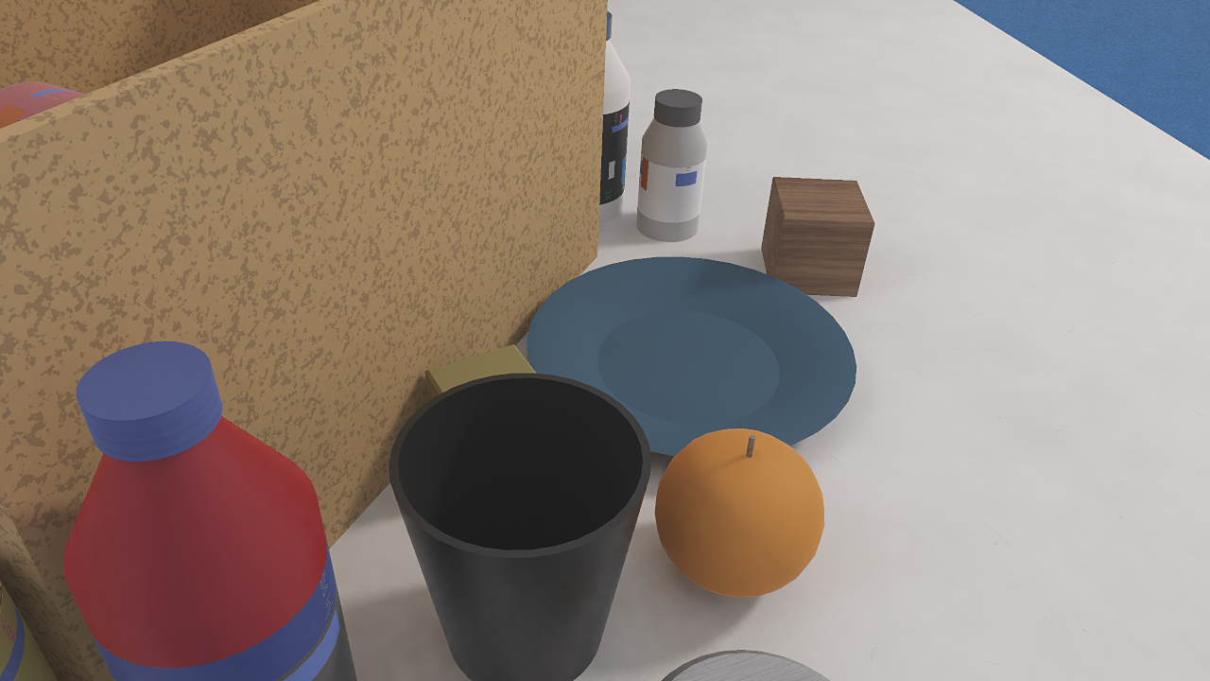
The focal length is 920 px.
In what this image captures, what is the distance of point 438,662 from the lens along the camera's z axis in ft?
1.172

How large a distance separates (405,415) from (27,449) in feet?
0.630

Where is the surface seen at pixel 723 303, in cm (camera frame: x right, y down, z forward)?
(7.1, -2.2, 54.9)

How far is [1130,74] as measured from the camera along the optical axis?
3.555m

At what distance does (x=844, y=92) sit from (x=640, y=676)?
2.108 ft

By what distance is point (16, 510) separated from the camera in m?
0.248

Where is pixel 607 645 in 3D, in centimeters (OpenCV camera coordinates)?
(0.1, 12.2, 36.6)

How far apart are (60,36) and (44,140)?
325mm

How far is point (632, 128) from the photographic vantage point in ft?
2.507

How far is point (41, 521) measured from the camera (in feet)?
0.840

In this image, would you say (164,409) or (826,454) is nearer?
(164,409)

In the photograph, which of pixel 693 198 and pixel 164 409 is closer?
pixel 164 409

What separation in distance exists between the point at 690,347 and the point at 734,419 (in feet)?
0.206

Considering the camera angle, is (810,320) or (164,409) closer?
(164,409)

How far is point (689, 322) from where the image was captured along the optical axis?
21.21 inches

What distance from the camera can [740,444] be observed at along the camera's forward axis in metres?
0.370

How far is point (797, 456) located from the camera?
37.4 centimetres

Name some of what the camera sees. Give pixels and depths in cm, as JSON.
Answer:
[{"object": "plate", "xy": [698, 349], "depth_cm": 51.8}, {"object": "cup", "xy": [518, 497], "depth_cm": 37.4}]
